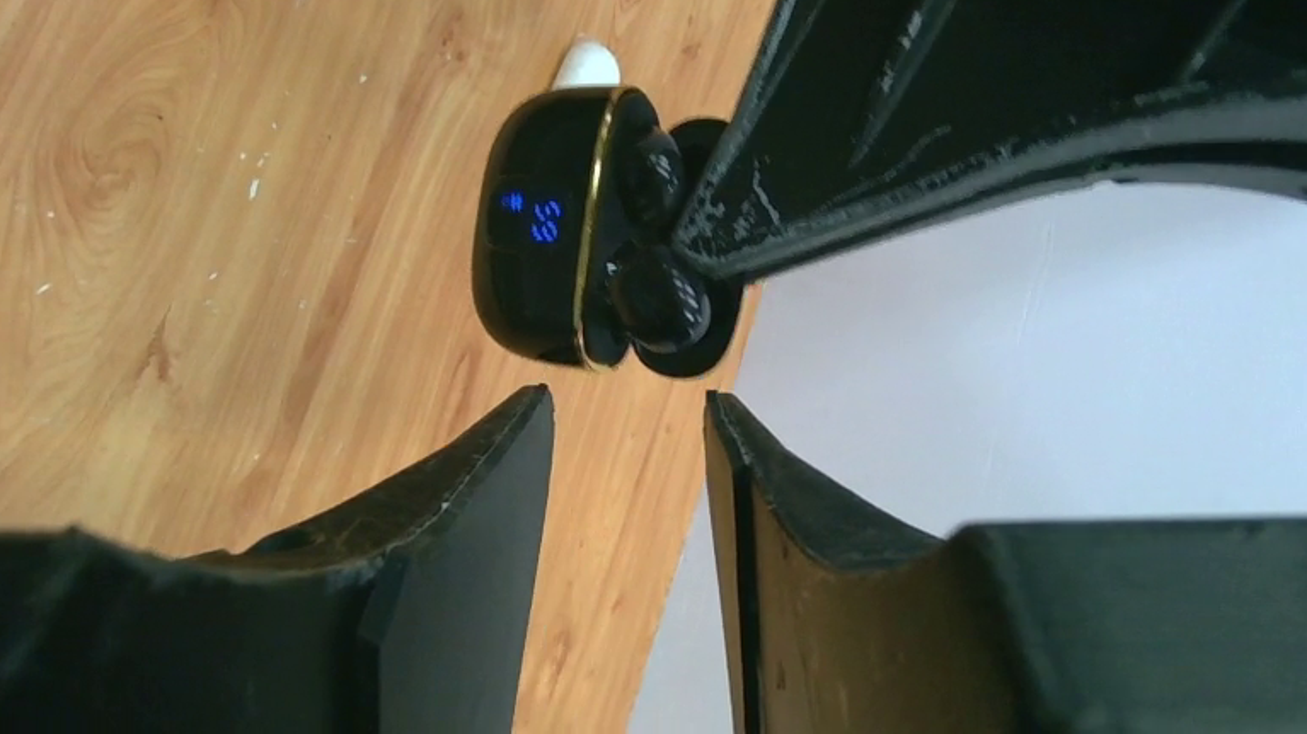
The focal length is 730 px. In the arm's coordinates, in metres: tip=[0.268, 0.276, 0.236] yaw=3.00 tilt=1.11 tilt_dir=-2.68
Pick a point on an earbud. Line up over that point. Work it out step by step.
Earbud: pixel (658, 292)
Going straight down, the gripper lands at: (116, 267)
Error right in the image ~ 0.001 m
Error up in the image ~ 0.025 m, after correcting for the viewing angle (in raw pixels, the point is below the landing spot)
Image right, in the arm's axes = (cos(yaw), sin(yaw)) = (cos(3.00), sin(3.00)) = (-0.990, 0.141)
Image up, in the arm's axes = (-sin(yaw), cos(yaw)) = (-0.141, -0.990)
Move = error right * image right + error up * image up = 0.001 * (-0.990, 0.141) + 0.025 * (-0.141, -0.990) = (-0.005, -0.025) m
Goal = tip + move = (0.268, 0.276) + (-0.005, -0.025) = (0.263, 0.251) m
Distance to move = sqrt((-0.005)**2 + (-0.025)**2) = 0.025 m
Already lined up (within 0.02 m)? 0.025 >= 0.02, so no
